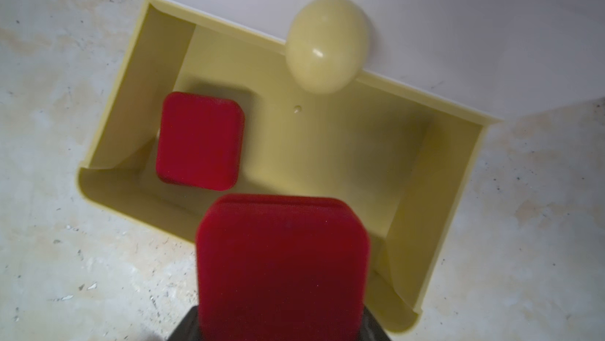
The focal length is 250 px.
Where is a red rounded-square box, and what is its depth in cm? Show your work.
Position in the image: (199, 151)
Edges: (159, 136), (241, 146)
Size in pixels = sqrt((241 - 159)^2 + (146 - 136)^2) = 83 px
Actual size ≈ 5.5 cm
Distance = focal length * actual size / size in pixels = 250 * 5.5 / 83 = 16.6 cm
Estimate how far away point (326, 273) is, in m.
0.072
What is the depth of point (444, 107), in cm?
11.7
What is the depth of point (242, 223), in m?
0.072
